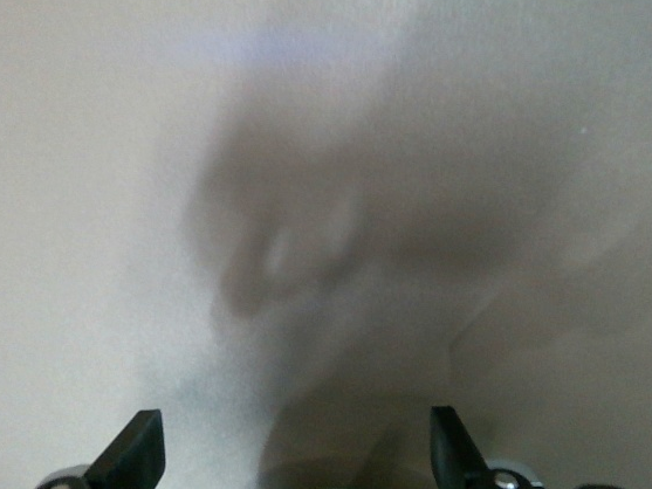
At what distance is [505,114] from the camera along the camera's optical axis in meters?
0.123

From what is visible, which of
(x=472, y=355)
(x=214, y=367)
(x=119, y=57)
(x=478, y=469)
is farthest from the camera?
(x=214, y=367)

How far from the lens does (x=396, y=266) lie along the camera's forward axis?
0.480 ft

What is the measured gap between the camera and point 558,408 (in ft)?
0.523

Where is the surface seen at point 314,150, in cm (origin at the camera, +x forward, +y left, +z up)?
(13.5, 0.3, 2.8)

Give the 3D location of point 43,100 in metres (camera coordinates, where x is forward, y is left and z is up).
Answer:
(0.142, 0.088, 0.045)

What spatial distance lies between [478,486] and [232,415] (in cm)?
11.2

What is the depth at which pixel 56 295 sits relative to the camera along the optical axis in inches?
6.87

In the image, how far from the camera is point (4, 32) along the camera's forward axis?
0.135 meters

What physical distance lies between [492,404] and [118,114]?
0.526 feet

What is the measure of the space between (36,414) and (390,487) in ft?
0.533

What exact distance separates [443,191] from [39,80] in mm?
128

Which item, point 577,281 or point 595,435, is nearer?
point 577,281

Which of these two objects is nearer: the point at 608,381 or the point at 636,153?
the point at 636,153

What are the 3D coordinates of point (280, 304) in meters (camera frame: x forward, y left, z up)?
(0.160, 0.016, -0.021)

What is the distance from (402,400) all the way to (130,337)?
0.354 feet

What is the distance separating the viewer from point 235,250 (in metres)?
0.153

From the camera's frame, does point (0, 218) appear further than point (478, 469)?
Yes

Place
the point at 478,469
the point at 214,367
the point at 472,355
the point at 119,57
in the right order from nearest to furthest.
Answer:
the point at 478,469
the point at 119,57
the point at 472,355
the point at 214,367

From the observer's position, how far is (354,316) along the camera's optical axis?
157mm

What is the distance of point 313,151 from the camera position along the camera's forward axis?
135 mm

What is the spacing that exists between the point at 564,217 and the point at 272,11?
10.1cm

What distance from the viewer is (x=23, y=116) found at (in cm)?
14.5
